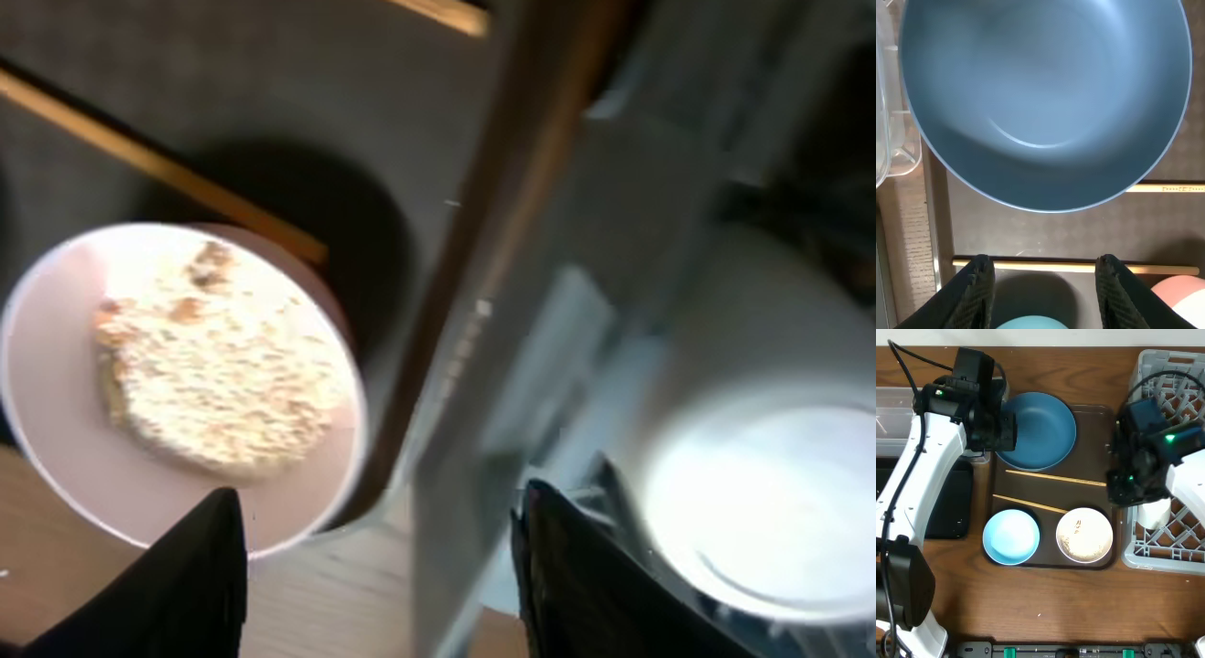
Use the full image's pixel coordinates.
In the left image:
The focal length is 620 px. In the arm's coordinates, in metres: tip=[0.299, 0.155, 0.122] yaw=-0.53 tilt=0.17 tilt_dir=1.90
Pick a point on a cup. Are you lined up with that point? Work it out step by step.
Cup: pixel (800, 486)
Spot straight below the gripper: (420, 291)
Error right in the image ~ 0.082 m
Error up in the image ~ -0.008 m
Image right, in the arm's axes = (cos(yaw), sin(yaw)) = (cos(-0.53), sin(-0.53)) = (0.863, -0.506)
Image up, in the arm's axes = (-sin(yaw), cos(yaw)) = (0.506, 0.863)
Move = error right * image right + error up * image up = 0.082 * (0.863, -0.506) + (-0.008) * (0.506, 0.863) = (0.067, -0.048) m
Goal = tip + move = (0.299, 0.155) + (0.067, -0.048) = (0.366, 0.107) m
Distance to move = sqrt(0.067**2 + (-0.048)**2) = 0.082 m
Lined up (within 0.02 m)? 0.082 >= 0.02, so no
